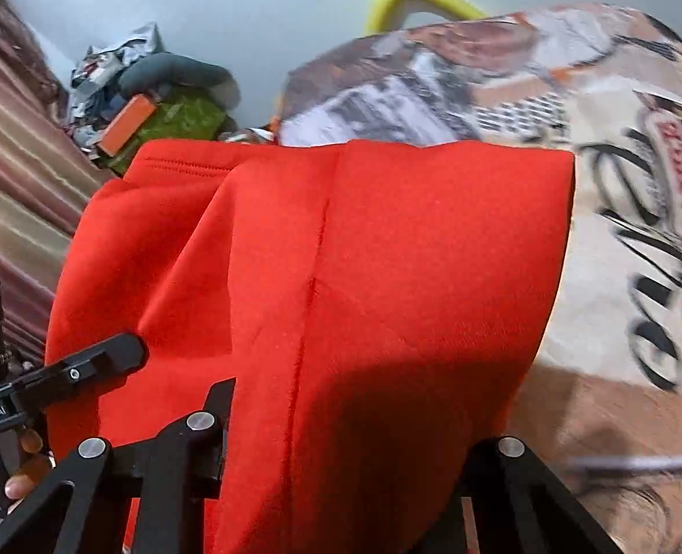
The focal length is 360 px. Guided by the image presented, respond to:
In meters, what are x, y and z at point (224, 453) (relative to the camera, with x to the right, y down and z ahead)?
(-0.025, 0.041, 0.071)

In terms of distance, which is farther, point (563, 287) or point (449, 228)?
point (563, 287)

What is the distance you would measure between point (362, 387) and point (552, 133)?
1.233ft

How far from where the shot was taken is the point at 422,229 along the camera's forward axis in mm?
84

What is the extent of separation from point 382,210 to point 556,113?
0.363 metres

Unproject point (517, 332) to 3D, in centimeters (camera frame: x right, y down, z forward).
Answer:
(4.3, 1.3, 7.8)

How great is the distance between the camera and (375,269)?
0.084m

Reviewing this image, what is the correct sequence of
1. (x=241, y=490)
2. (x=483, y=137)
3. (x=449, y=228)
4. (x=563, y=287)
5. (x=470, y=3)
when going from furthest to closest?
1. (x=470, y=3)
2. (x=483, y=137)
3. (x=563, y=287)
4. (x=449, y=228)
5. (x=241, y=490)

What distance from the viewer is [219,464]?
0.068m

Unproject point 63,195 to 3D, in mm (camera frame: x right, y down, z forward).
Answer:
(-1261, -373, 1229)

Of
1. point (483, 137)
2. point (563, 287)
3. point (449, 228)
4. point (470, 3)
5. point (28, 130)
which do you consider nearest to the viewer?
point (449, 228)

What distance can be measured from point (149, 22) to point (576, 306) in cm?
171.0

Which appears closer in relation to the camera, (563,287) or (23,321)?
(563,287)

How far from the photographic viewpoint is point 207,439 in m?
0.072

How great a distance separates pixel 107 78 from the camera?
41.39 inches

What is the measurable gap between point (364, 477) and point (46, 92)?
2.112m

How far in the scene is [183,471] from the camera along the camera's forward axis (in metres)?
0.058

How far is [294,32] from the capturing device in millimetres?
1082

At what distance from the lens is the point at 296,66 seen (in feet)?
4.015

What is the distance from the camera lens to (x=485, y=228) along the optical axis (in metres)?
0.080

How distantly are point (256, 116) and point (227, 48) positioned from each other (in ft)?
1.245

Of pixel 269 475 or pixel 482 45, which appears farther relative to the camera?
pixel 482 45

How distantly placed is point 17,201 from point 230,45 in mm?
1193
